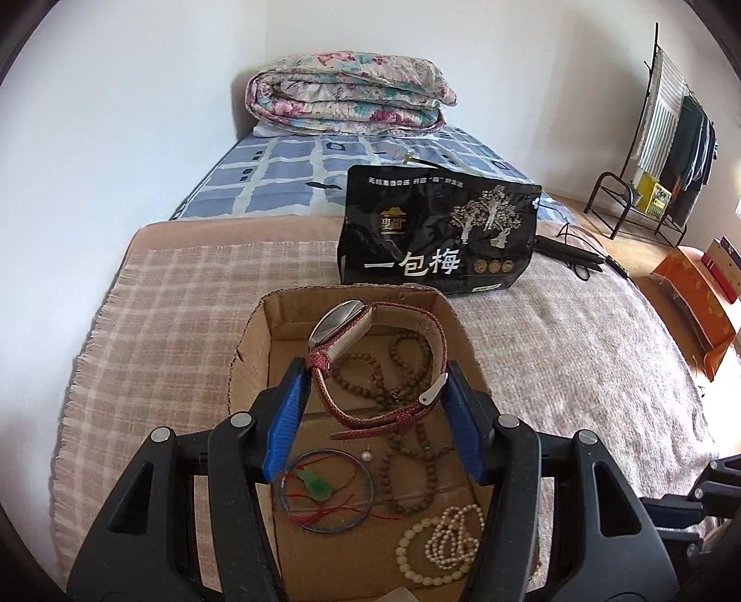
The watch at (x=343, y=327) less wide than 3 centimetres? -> no
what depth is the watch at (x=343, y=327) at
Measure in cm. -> approximately 11.7 centimetres
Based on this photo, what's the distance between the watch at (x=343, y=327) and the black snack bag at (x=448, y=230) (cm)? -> approximately 21.4 centimetres
